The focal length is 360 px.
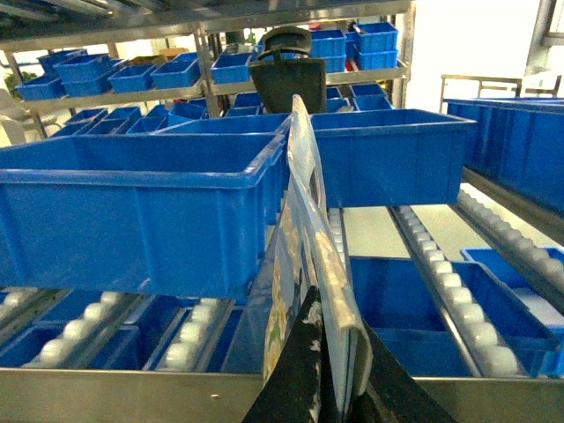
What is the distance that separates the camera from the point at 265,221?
526mm

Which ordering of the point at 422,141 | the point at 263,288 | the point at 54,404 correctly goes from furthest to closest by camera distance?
the point at 422,141, the point at 263,288, the point at 54,404

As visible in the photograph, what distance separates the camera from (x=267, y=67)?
5.928 ft

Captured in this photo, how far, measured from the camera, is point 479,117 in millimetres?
887

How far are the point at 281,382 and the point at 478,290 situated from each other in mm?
1029

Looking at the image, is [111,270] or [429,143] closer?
[111,270]

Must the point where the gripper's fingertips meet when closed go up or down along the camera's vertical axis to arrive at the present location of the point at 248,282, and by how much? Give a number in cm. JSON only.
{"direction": "down", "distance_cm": 6.1}

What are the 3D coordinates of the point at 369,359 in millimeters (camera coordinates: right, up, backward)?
(15, -27, -68)

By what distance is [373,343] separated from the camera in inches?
2.83

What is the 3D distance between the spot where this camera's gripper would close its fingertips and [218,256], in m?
0.37

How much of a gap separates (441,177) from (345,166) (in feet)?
0.67

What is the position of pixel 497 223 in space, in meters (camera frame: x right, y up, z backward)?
(0.389, -0.008, -0.672)

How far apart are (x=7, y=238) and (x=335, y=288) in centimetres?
55.7

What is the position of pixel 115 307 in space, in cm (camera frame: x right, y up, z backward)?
(-24.9, -12.5, -50.2)

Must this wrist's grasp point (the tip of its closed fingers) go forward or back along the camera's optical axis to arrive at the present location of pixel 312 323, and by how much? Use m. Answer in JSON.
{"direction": "back", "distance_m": 0.024}

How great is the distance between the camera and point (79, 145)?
77.7 centimetres

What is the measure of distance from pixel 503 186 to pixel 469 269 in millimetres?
264

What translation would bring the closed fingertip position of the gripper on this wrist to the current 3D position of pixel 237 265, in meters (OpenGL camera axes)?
(-0.077, -0.037, -0.353)

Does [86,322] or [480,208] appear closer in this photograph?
[86,322]

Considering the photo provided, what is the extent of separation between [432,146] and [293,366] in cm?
74.3

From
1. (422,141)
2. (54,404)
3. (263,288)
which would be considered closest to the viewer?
(54,404)

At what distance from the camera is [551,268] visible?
1.630 ft

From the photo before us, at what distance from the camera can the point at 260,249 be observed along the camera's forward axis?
1.641 ft

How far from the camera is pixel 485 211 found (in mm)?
738

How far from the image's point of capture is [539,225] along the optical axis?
0.66 meters

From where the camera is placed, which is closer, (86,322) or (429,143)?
(86,322)

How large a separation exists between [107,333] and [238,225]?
0.774 feet
